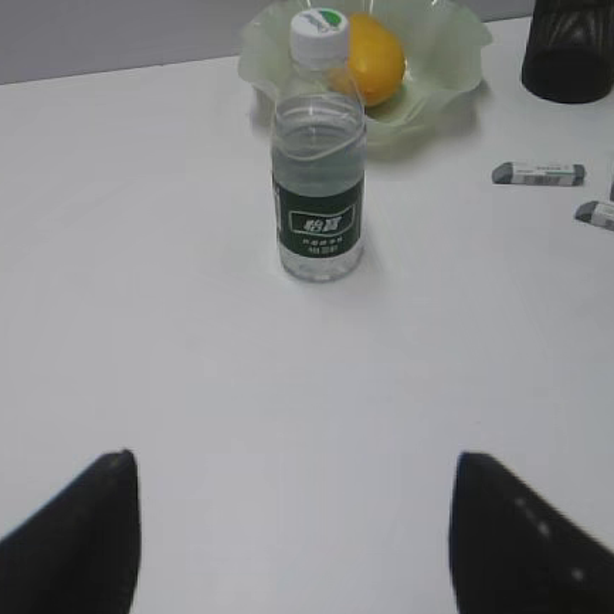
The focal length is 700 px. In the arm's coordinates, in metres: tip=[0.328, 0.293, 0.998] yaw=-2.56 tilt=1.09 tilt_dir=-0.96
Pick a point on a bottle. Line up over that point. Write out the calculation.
Bottle: at (319, 186)
Spot straight below the gripper: below the picture
Error right in the picture ≈ 0.014 m
Error up in the picture ≈ 0.284 m
Picture right, in the arm's axes = (cos(yaw), sin(yaw)) = (cos(-2.56), sin(-2.56)) = (-0.836, -0.549)
Picture up, in the arm's axes = (-sin(yaw), cos(yaw)) = (0.549, -0.836)
Move = error right × picture right + error up × picture up = 0.014 × (-0.836, -0.549) + 0.284 × (0.549, -0.836) = (0.144, -0.245) m
New position = tip + move = (0.328, 0.293) + (0.144, -0.245) = (0.472, 0.048) m
Length of the move = √(0.144² + (-0.245)²) = 0.284 m
Lined up to begin with (within 0.02 m)? 0.284 ≥ 0.02, so no
